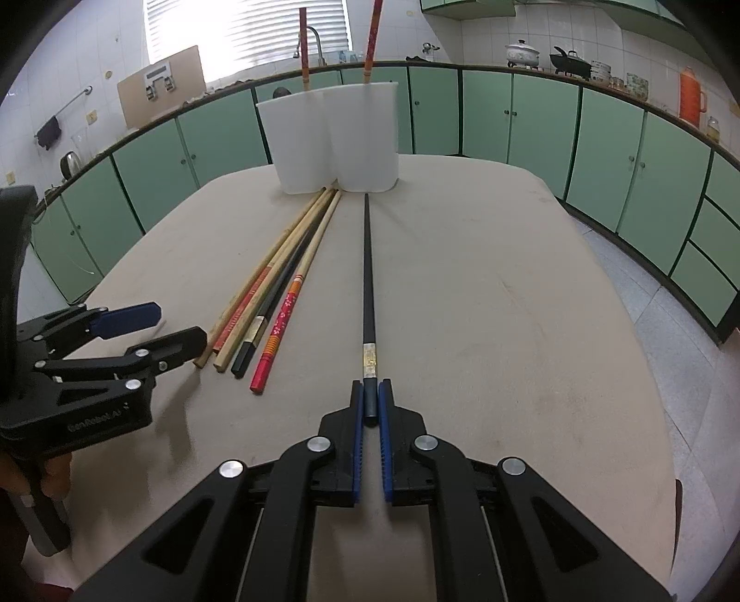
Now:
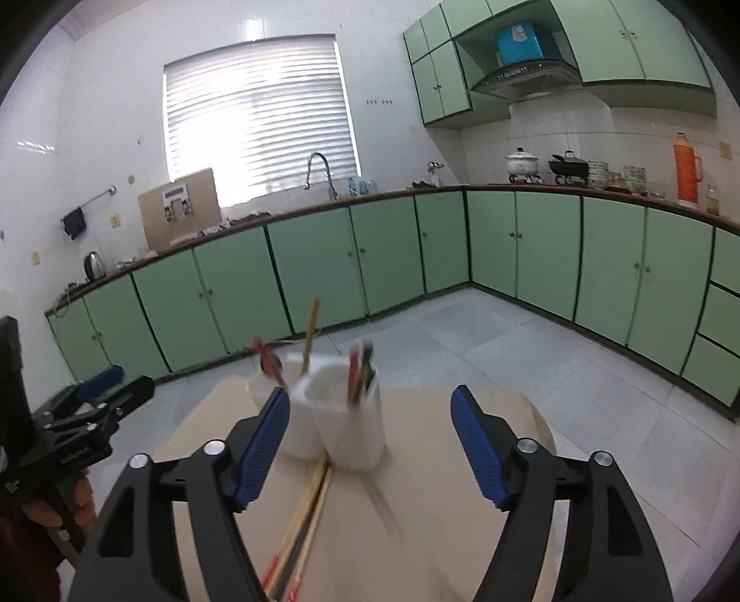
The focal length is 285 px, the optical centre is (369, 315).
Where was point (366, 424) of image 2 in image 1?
[386, 116]
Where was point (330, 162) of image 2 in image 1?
[322, 36]
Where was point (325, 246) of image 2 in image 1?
hidden
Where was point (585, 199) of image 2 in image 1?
[585, 91]
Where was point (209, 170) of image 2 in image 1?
[194, 47]
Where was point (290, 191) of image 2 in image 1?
[277, 62]
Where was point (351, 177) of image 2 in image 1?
[342, 51]
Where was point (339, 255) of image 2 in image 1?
hidden
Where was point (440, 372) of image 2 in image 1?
hidden
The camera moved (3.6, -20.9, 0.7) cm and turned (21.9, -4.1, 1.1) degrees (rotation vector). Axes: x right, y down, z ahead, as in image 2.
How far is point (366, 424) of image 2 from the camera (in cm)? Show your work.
Match in image 1: (386, 116)
Lens distortion: too large to triangulate
Estimated depth ≈ 27.9 cm
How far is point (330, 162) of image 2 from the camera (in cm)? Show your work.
Match in image 1: (322, 36)
Lens distortion: too large to triangulate
Estimated depth ≈ 195.2 cm
